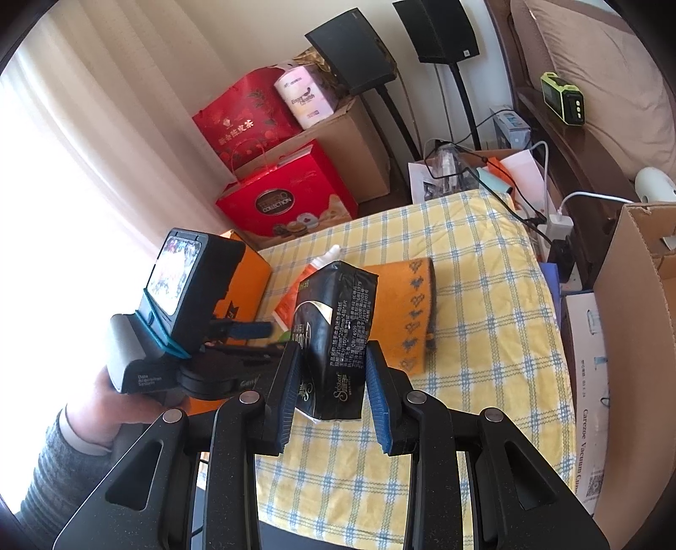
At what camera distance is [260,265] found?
1.227 ft

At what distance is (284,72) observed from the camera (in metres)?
0.467

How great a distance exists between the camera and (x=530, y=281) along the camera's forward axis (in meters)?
0.193

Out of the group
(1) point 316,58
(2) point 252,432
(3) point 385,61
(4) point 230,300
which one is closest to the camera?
(2) point 252,432

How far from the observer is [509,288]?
0.201 meters

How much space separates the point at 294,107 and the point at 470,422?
0.678 meters

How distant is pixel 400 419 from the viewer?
0.236ft

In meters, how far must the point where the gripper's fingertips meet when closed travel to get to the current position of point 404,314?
0.111

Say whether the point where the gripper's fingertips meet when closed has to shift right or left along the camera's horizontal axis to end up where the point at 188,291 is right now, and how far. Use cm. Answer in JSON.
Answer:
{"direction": "left", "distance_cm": 7.9}

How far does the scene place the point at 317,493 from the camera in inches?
6.74

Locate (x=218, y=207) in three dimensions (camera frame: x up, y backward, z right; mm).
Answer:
(201, -643, -310)

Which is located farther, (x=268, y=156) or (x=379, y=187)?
(x=379, y=187)

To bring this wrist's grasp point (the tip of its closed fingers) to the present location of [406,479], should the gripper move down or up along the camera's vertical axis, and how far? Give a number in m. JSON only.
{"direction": "down", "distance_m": 0.117}

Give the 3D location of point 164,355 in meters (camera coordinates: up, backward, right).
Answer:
(-0.040, -0.114, -0.089)

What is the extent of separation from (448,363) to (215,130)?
27.28 inches

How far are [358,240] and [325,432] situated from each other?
0.242m

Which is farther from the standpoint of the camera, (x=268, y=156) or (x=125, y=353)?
(x=268, y=156)

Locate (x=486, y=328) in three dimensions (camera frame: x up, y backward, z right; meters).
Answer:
(-0.041, -0.196, 0.135)

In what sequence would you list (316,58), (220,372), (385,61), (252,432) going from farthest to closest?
(316,58) > (385,61) > (220,372) > (252,432)

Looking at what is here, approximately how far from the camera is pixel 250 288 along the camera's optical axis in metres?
0.349

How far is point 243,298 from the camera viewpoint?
33.2 centimetres

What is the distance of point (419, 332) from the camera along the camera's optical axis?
0.652ft

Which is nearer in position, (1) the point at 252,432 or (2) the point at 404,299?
(1) the point at 252,432

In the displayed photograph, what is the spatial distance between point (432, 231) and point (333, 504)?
30.5 cm

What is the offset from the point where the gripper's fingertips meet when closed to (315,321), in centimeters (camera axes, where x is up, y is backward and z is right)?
(1.8, 1.1, -0.9)

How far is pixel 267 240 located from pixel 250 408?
69.6cm

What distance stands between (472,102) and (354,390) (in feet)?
3.155
